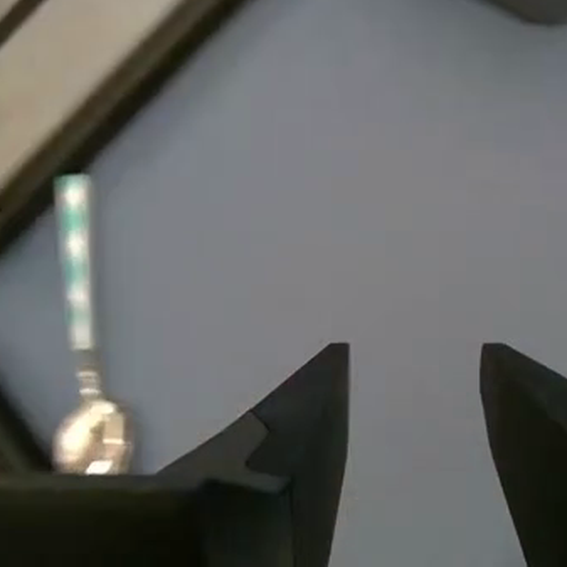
Would the gripper have to move left or right to meet the lone spoon near (81, 349)? Left
how far do I still have to push forward to be even with the lone spoon near (81, 349)
I need it in millimeters. 158 mm
